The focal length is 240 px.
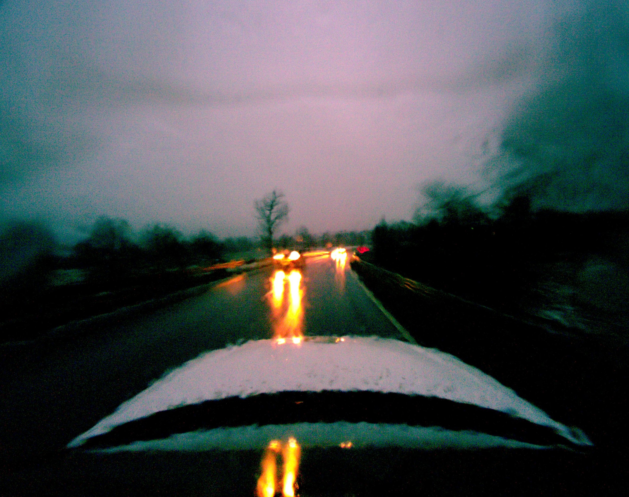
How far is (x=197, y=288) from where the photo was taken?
9.57 meters

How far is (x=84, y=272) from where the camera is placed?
3561cm

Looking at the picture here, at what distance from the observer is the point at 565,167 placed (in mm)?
5263

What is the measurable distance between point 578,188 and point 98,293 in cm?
1196

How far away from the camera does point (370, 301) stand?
6.93 metres

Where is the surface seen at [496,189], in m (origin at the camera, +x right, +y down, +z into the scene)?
(5.59, -1.80, 7.43)

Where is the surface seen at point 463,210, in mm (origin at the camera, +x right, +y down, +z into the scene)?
(5790, -1449, 9444)

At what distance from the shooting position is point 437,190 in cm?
1158

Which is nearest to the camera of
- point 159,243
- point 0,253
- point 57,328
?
point 57,328

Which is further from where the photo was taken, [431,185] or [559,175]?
[431,185]

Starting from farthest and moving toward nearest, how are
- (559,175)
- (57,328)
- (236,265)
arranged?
(236,265)
(559,175)
(57,328)

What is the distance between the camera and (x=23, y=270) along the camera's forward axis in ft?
103

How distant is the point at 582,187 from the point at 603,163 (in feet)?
2.70

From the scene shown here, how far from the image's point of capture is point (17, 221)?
3105cm

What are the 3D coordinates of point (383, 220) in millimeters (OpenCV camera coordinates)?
(10267, -4162, 37603)

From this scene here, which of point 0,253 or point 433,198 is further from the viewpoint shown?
point 0,253

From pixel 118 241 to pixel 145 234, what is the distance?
29.3 meters

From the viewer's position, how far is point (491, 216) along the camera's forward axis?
283 inches

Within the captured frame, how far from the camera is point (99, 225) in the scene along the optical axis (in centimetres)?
3768

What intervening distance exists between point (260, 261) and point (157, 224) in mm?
8738

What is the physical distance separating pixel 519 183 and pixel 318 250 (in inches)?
1719

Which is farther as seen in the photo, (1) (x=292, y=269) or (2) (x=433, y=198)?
(1) (x=292, y=269)

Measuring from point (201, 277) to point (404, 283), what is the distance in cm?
1022
